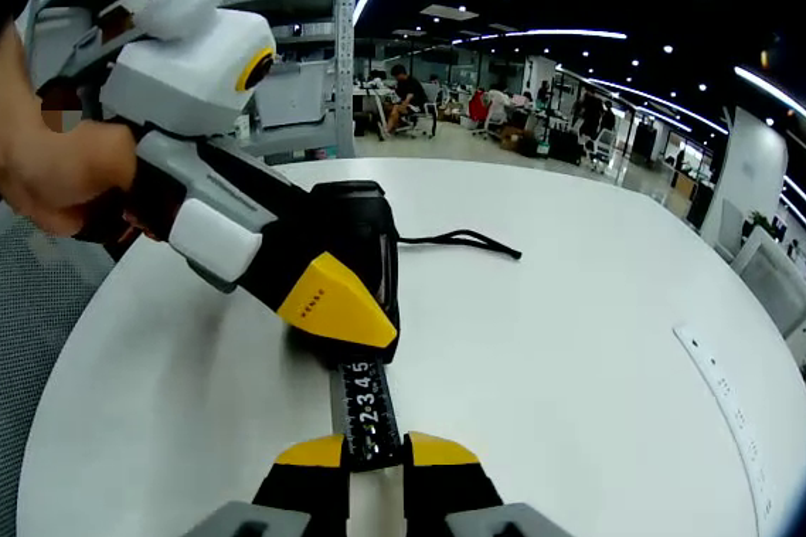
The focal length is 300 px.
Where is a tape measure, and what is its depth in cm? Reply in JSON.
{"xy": [361, 393], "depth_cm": 13.3}
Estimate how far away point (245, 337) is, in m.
0.180
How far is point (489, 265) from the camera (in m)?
0.249
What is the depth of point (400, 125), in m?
3.962
